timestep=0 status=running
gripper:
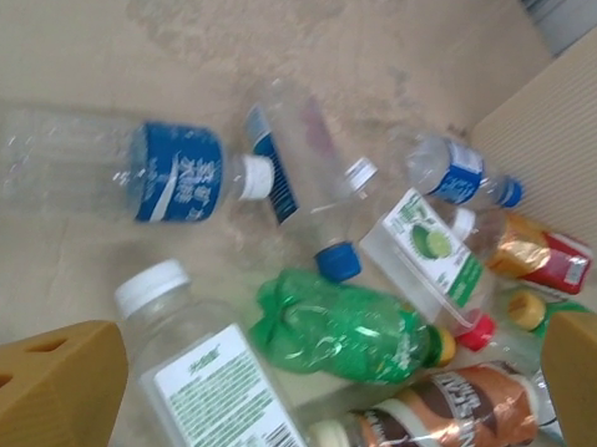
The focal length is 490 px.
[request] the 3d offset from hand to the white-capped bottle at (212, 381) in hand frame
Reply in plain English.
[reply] 0.062 m to the left, 0.149 m down and 0.111 m forward in the hand's frame.
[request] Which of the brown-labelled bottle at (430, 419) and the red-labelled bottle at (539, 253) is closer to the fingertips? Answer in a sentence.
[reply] Pretty sure it's the brown-labelled bottle.
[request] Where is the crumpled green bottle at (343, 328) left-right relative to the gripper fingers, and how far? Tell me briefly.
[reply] Estimate: 0.009 m to the right.
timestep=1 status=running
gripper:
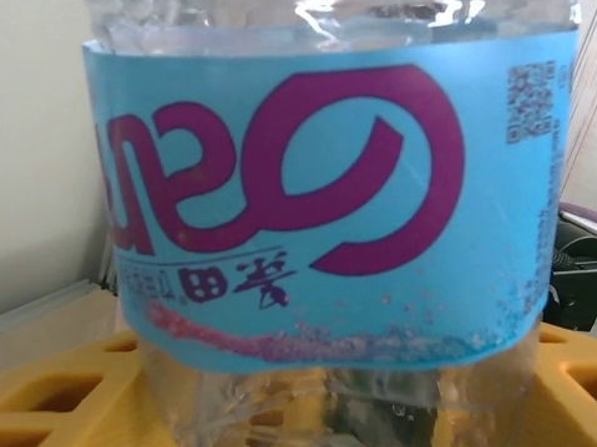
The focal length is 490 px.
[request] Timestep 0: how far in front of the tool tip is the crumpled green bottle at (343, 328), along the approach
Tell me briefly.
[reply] 0.151 m ahead.
